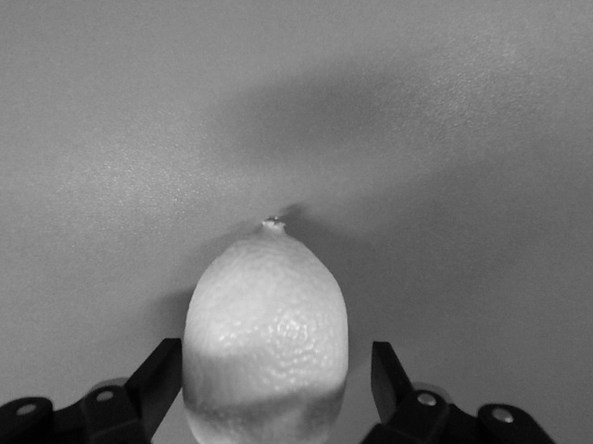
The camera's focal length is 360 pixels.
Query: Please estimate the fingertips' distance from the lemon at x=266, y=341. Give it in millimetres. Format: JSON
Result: {"estimate_mm": 62}
